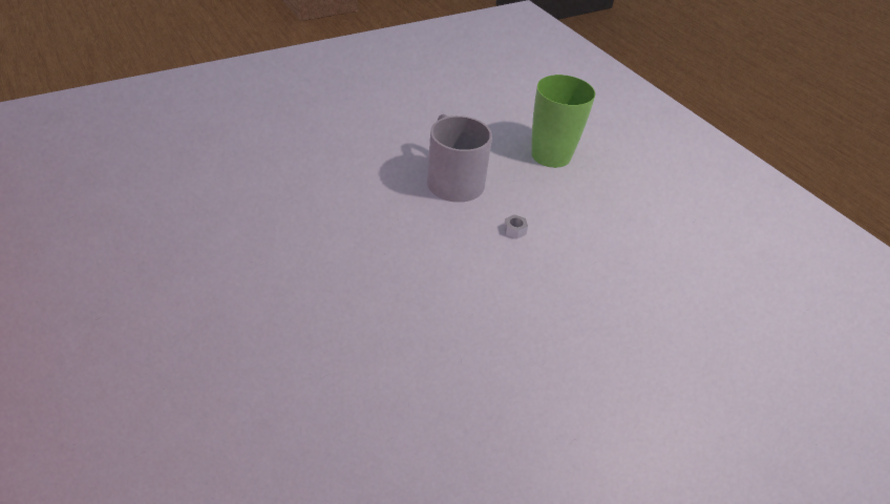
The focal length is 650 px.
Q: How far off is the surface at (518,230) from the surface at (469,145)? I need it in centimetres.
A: 14.6 cm.
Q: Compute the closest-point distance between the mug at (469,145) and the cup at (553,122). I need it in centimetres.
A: 7.9 cm.
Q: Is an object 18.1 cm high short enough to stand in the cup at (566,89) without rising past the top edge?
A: Nope.
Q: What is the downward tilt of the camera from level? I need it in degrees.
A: 44 degrees.
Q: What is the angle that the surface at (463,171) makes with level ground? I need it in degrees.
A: 90 degrees.
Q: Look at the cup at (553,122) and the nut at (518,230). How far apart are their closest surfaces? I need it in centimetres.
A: 12.8 cm.
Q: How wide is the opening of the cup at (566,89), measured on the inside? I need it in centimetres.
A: 7.3 cm.
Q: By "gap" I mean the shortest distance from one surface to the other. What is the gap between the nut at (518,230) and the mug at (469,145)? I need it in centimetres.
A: 6.0 cm.
